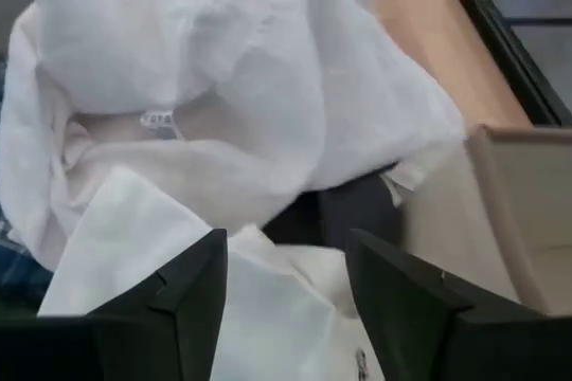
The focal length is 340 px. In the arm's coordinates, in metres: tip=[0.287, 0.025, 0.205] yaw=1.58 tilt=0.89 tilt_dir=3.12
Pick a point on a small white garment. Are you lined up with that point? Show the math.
Small white garment: at (292, 339)
Going straight down, the gripper lands at: (272, 294)
Gap right in the image ≈ 0.011 m
Gap up in the image ≈ -0.019 m
Image right, in the arm's axes = (cos(yaw), sin(yaw)) = (cos(1.58), sin(1.58)) = (-0.009, 1.000)
Image up, in the arm's axes = (-sin(yaw), cos(yaw)) = (-1.000, -0.009)
Move = gap right · image right + gap up · image up = 0.011 · (-0.009, 1.000) + (-0.019) · (-1.000, -0.009) = (0.019, 0.011) m
Target = tip + move = (0.287, 0.025) + (0.019, 0.011) = (0.306, 0.036) m
Length of the move = √(0.019² + 0.011²) = 0.022 m
Lined up (within 0.02 m)? 0.022 ≥ 0.02, so no
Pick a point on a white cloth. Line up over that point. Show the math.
White cloth: at (306, 105)
Going straight down, the gripper lands at: (272, 294)
Gap right in the image ≈ 0.015 m
Gap up in the image ≈ 0.080 m
Image right, in the arm's axes = (cos(yaw), sin(yaw)) = (cos(1.58), sin(1.58)) = (-0.009, 1.000)
Image up, in the arm's axes = (-sin(yaw), cos(yaw)) = (-1.000, -0.009)
Move = gap right · image right + gap up · image up = 0.015 · (-0.009, 1.000) + 0.080 · (-1.000, -0.009) = (-0.080, 0.014) m
Target = tip + move = (0.287, 0.025) + (-0.080, 0.014) = (0.207, 0.039) m
Length of the move = √((-0.080)² + 0.014²) = 0.081 m
Lined up to begin with (within 0.02 m)? 0.081 ≥ 0.02, so no
